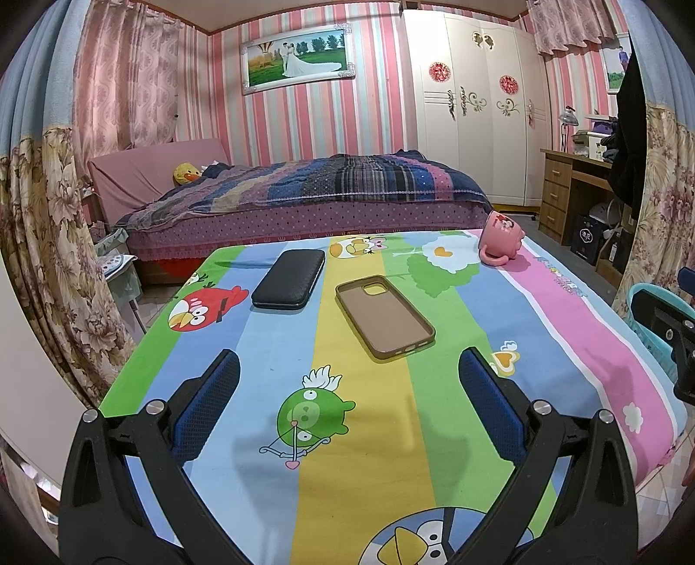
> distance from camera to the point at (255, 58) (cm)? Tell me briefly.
The point at (255, 58) appears at a camera distance of 227.3 cm.
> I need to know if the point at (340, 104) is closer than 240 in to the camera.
yes
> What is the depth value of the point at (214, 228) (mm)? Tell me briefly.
The distance between the lens and the point at (214, 228) is 1225 mm.
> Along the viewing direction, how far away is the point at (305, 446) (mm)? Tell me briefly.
Relative to the camera, the point at (305, 446) sits at a depth of 183 mm.
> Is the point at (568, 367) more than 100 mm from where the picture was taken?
yes
